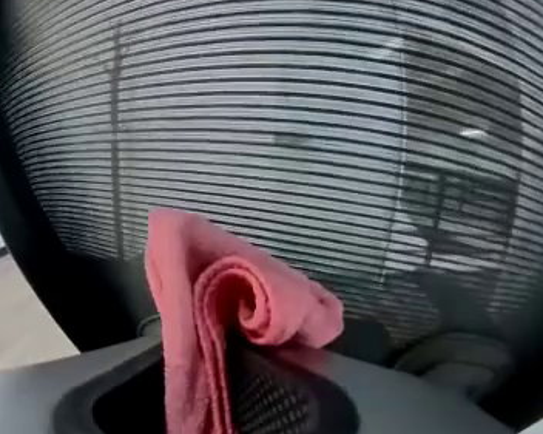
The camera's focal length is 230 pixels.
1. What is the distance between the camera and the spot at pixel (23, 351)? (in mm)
573 mm
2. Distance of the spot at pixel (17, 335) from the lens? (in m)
0.623 m
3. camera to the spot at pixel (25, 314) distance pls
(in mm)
767 mm
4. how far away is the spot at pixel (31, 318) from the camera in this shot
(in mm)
759 mm
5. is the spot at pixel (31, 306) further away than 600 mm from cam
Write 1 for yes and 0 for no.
1
